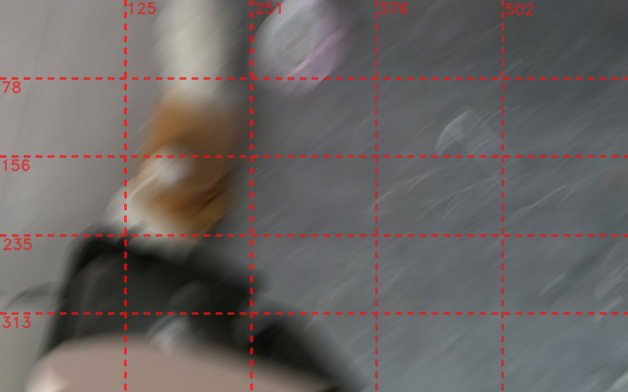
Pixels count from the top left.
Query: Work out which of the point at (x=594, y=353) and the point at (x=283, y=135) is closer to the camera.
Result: The point at (x=594, y=353)
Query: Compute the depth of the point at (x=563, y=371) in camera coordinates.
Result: About 43.3 centimetres
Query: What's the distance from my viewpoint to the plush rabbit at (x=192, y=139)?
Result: About 55.6 centimetres
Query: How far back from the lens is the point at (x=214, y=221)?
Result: About 60.6 centimetres
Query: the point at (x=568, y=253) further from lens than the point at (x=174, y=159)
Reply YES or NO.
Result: NO
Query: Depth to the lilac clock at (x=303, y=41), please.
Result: About 57.2 centimetres
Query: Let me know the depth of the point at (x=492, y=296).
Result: About 46.2 centimetres
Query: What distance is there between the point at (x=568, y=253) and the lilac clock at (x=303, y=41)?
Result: About 28.0 centimetres
